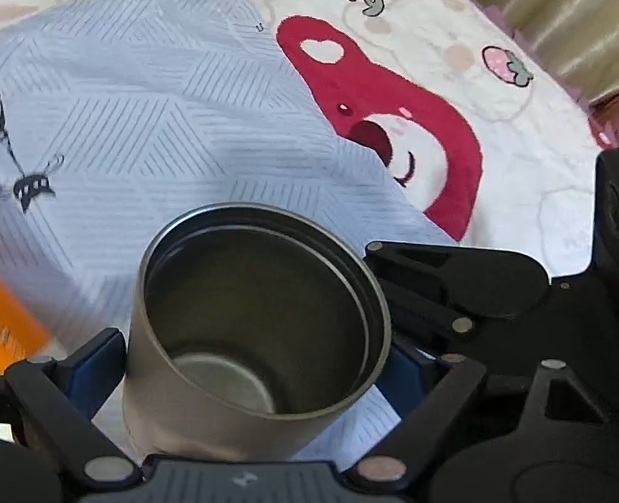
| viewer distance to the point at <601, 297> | 15 centimeters |
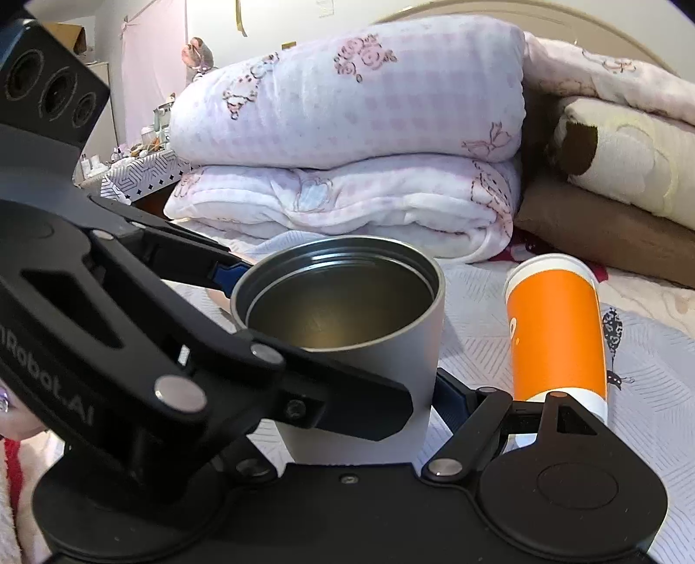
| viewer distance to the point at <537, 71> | 32 centimeters |
